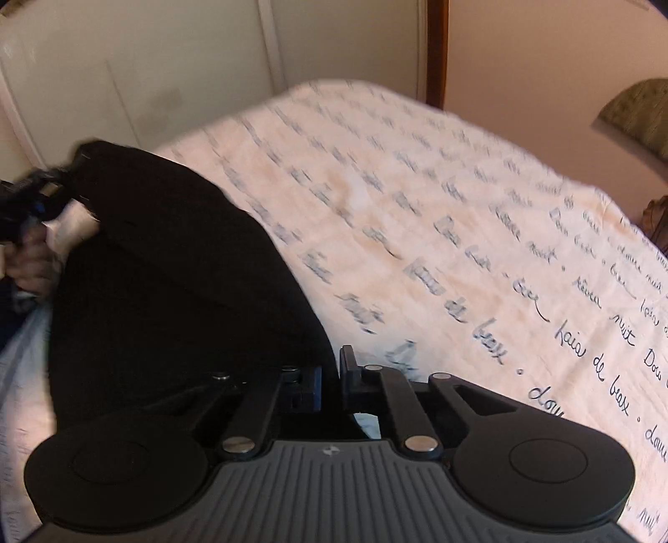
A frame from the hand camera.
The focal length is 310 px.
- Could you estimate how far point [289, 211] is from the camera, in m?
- 0.340 m
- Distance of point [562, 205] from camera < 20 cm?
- no
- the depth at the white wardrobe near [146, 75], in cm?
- 60.6 cm
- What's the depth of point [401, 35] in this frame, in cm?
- 97.5 cm
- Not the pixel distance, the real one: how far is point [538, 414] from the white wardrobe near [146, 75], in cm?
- 97.9 cm
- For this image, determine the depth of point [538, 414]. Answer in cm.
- 5.9 cm
